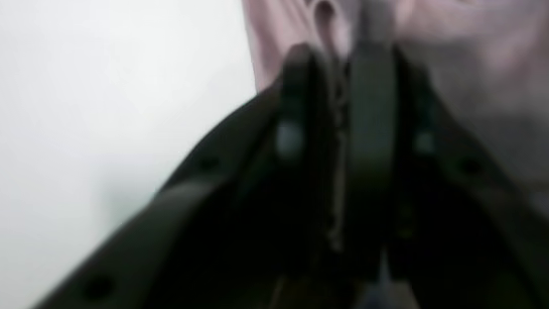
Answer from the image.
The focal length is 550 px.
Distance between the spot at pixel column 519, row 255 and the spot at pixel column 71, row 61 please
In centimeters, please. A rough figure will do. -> ~16 cm
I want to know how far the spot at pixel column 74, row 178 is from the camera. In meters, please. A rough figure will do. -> Looks like 0.20 m.
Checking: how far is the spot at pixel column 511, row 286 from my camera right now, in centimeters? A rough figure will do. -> Looks like 7 cm.
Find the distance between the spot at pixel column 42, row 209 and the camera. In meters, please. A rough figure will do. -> Approximately 0.20 m.
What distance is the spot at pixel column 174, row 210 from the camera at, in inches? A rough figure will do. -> About 3 in.
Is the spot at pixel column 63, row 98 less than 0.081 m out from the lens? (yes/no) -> No.
